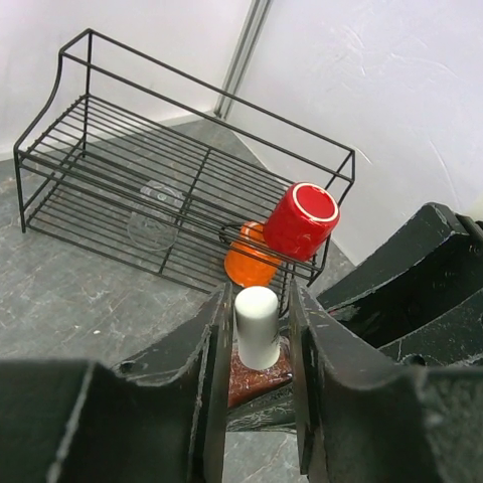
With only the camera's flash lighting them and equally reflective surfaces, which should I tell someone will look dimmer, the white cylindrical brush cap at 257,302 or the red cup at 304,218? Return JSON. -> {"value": "the red cup"}
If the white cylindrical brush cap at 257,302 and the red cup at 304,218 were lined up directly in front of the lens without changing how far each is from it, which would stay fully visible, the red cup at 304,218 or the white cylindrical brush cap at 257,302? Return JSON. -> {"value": "the white cylindrical brush cap"}
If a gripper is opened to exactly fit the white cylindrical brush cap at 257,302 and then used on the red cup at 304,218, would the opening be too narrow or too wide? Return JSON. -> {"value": "too narrow"}
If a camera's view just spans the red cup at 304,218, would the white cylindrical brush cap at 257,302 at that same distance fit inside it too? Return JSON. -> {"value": "yes"}
